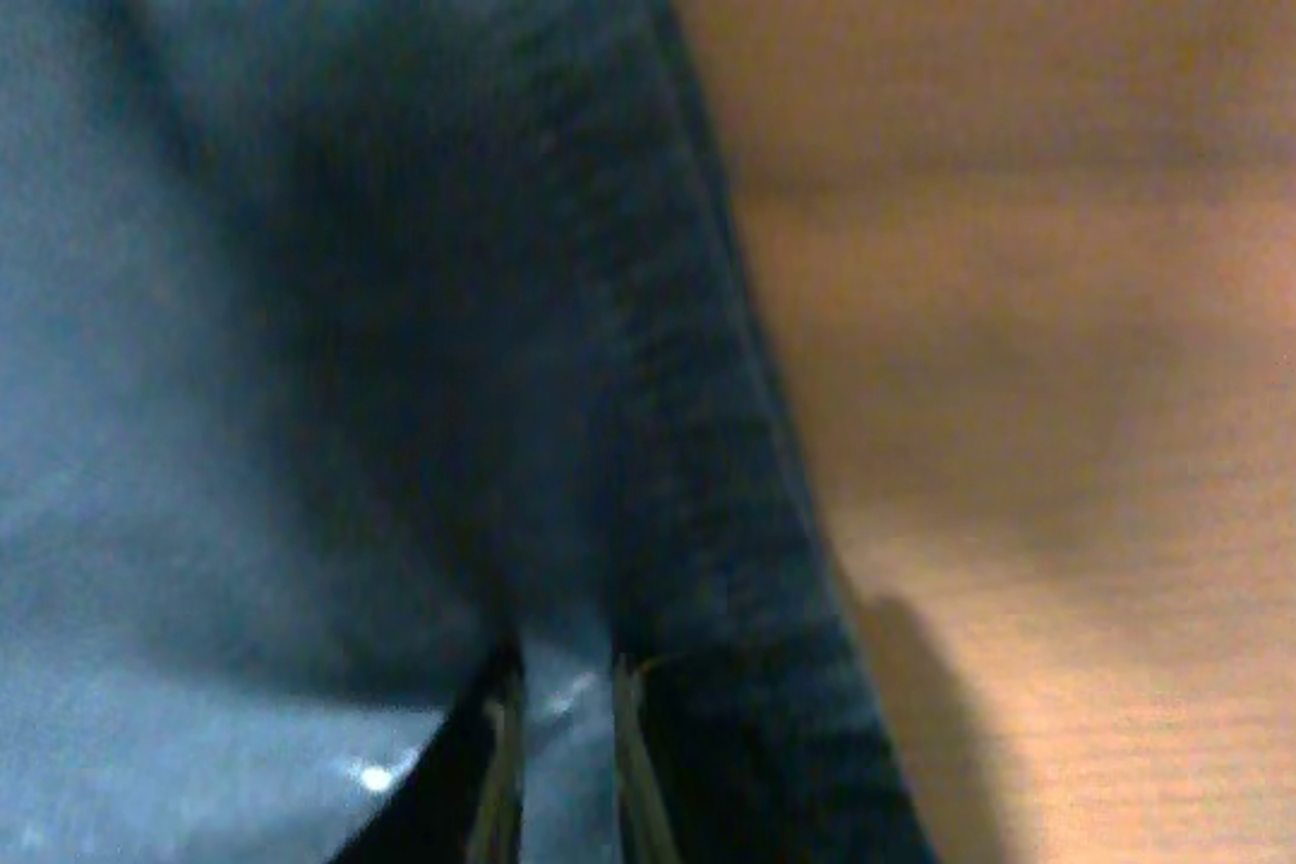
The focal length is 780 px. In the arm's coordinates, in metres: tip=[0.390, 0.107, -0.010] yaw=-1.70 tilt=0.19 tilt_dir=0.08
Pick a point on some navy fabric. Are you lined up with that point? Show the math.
Navy fabric: pixel (294, 404)
Spot straight below the gripper: (565, 714)
Error right in the image ≈ -0.032 m
Error up in the image ≈ 0.037 m
Image right, in the arm's axes = (cos(yaw), sin(yaw)) = (cos(-1.70), sin(-1.70)) = (-0.129, -0.992)
Image up, in the arm's axes = (-sin(yaw), cos(yaw)) = (0.992, -0.129)
Move = error right * image right + error up * image up = -0.032 * (-0.129, -0.992) + 0.037 * (0.992, -0.129) = (0.041, 0.027) m
Goal = tip + move = (0.390, 0.107) + (0.041, 0.027) = (0.431, 0.134) m
Length of the move = sqrt(0.041^2 + 0.027^2) = 0.049 m
Lined up (within 0.02 m)? 0.049 >= 0.02, so no
